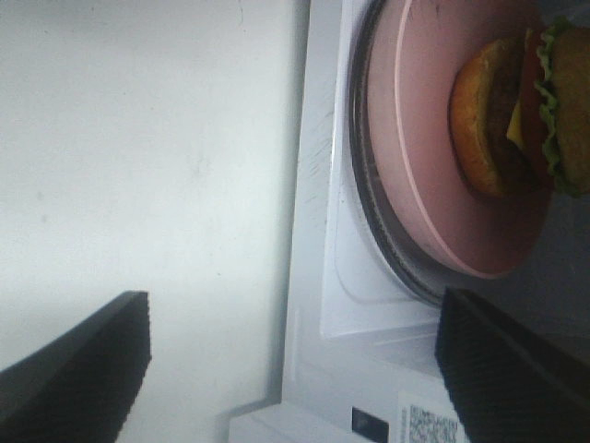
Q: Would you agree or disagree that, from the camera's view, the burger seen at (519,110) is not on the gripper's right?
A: Disagree
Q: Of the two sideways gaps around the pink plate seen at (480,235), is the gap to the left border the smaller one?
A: No
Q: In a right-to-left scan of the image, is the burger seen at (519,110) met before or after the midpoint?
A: Before
